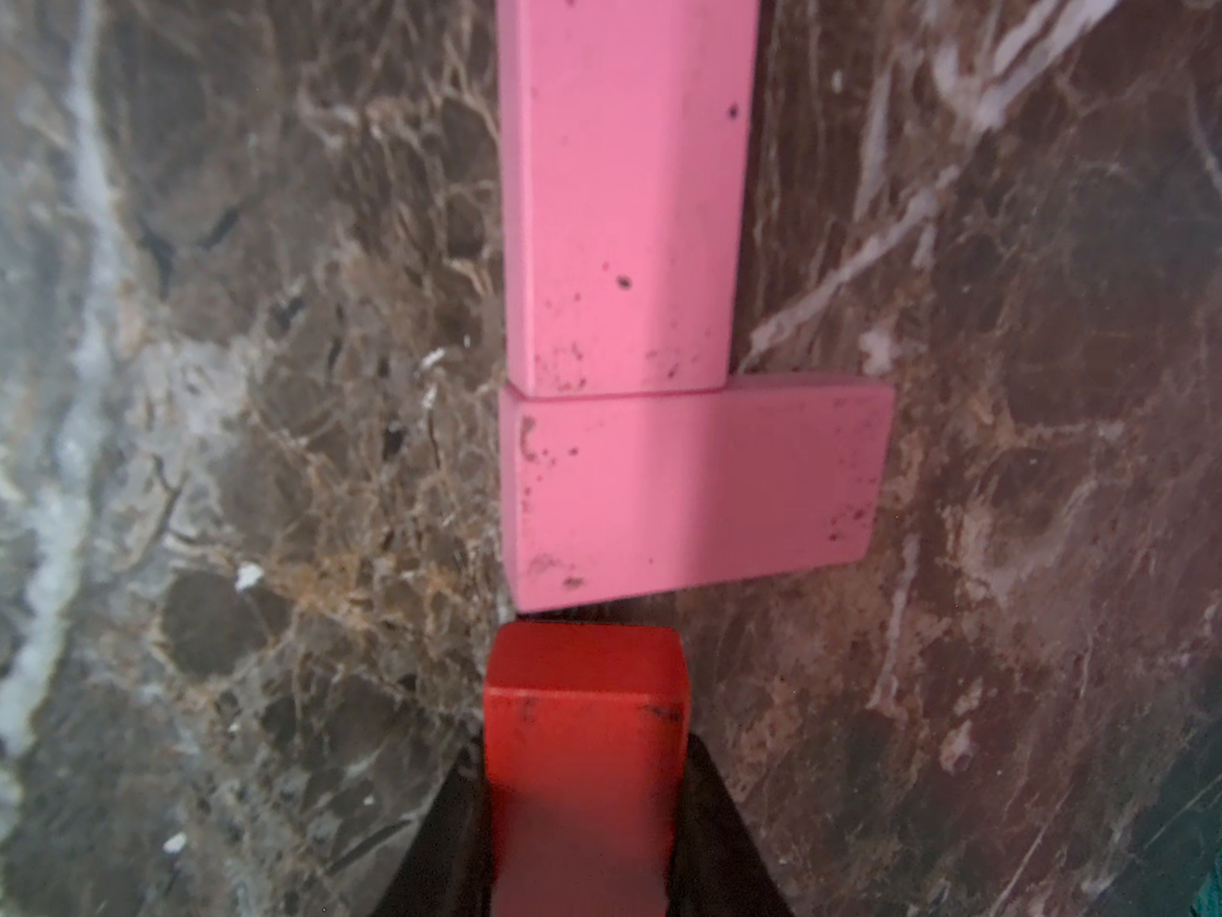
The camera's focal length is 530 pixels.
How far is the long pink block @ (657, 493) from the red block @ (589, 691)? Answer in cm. 2.8 centimeters
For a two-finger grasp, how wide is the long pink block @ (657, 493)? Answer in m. 0.028 meters
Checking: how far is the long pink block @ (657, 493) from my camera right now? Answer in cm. 7.7 centimeters
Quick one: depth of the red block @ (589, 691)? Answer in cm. 7.5 centimeters
